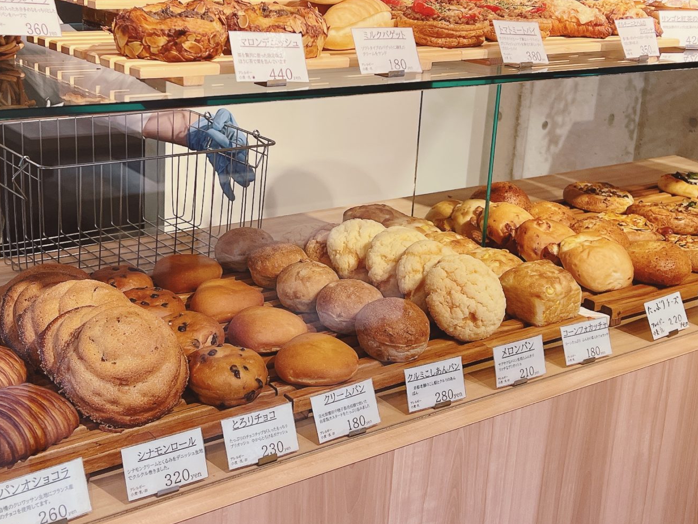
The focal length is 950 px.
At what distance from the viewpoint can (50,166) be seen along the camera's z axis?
1.17m

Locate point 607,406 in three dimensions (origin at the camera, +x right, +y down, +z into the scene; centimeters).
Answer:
(40, 22, 152)

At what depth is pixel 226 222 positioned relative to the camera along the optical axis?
146 centimetres

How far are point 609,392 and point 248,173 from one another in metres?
0.65

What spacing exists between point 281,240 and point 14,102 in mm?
583

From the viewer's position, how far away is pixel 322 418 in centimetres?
122

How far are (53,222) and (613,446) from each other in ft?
3.07

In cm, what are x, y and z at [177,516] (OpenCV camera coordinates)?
(-19, 28, 107)

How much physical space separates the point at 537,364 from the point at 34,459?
0.75 meters

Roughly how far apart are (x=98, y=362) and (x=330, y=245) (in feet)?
1.52

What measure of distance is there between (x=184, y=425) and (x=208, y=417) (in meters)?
0.03

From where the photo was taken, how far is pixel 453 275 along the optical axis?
139cm

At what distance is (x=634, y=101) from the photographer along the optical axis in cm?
198

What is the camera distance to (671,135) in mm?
2245

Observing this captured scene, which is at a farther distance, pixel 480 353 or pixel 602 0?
pixel 602 0

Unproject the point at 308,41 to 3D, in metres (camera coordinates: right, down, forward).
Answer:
(-0.06, -0.31, 1.32)

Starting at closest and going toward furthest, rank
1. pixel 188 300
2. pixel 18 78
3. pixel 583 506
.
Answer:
1. pixel 18 78
2. pixel 188 300
3. pixel 583 506

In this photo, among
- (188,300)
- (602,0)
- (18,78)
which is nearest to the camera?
(18,78)

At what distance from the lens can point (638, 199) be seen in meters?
2.06

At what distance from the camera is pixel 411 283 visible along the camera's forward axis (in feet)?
4.56

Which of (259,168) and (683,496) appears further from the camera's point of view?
(683,496)

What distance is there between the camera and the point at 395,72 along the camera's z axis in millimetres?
1301
